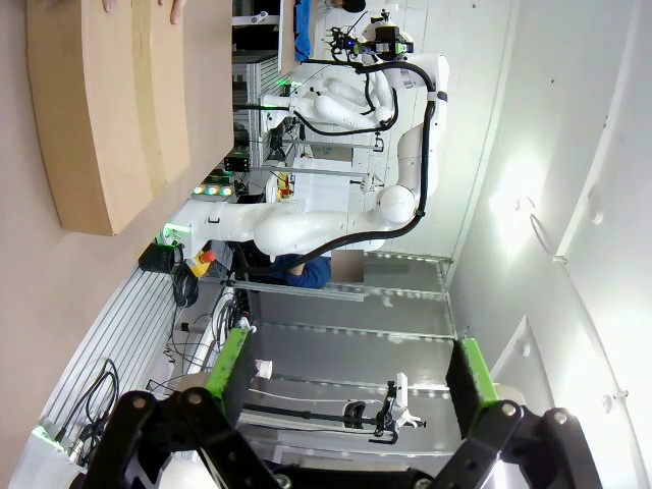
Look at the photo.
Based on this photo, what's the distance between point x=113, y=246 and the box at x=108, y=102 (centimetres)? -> Approximately 29.2 cm.
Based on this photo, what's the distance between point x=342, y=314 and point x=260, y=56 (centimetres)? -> Approximately 233.8 cm.
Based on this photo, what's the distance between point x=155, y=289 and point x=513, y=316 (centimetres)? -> Approximately 243.6 cm.
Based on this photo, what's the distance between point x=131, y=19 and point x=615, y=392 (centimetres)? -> Approximately 212.4 cm.
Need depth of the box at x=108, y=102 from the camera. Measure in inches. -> Approximately 14.3 in.
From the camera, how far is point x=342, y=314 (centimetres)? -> Approximately 341.2 cm.
